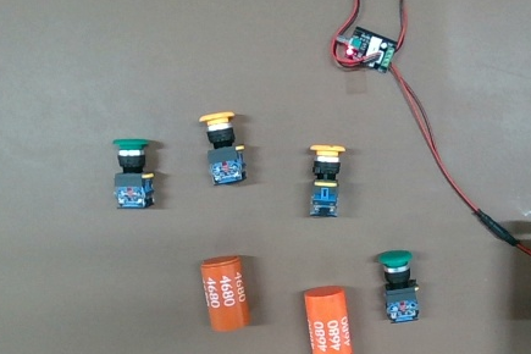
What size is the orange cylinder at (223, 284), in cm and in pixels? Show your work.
Physical size ≈ 8.5 cm
Endpoints: (219, 256), (231, 330)
Size in the image = √((231 − 219)² + (330 − 256)²) = 75 px
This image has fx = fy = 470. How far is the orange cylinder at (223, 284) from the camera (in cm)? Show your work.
Depth = focal length × physical size ÷ size in the image = 470 × 8.5 ÷ 75 = 53.3 cm
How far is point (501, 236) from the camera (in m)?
0.540
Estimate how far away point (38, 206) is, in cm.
57.0
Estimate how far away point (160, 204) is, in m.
0.563
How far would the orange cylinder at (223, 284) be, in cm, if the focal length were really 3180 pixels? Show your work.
Depth = focal length × physical size ÷ size in the image = 3180 × 8.5 ÷ 75 = 360.4 cm
